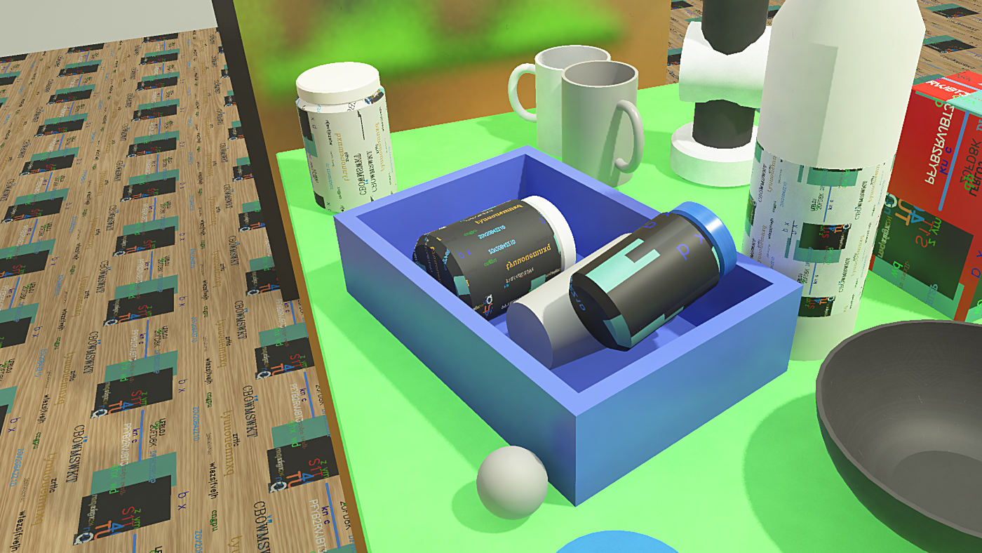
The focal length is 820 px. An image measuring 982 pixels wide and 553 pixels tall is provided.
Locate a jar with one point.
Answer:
[346,135]

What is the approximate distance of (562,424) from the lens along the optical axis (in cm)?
47.3

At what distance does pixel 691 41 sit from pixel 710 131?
0.301 feet

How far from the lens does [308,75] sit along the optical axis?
2.564 ft

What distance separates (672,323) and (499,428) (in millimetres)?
176

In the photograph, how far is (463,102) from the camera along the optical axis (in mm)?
1123

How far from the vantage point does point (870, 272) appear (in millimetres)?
687

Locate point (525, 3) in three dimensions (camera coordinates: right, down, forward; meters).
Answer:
(0.045, -0.359, 1.076)

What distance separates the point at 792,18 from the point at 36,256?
107.81 inches

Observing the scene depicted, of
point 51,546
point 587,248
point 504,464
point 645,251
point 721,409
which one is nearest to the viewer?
point 504,464

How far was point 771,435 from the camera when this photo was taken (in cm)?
53.9

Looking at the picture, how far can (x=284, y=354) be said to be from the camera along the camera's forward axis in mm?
2173

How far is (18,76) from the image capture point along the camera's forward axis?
420.0 centimetres

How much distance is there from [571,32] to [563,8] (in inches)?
1.39

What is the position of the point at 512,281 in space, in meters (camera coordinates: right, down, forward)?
(0.016, 0.004, 0.615)

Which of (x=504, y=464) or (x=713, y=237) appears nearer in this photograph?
(x=504, y=464)

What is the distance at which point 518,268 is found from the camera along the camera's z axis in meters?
0.616

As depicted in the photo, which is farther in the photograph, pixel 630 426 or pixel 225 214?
pixel 225 214
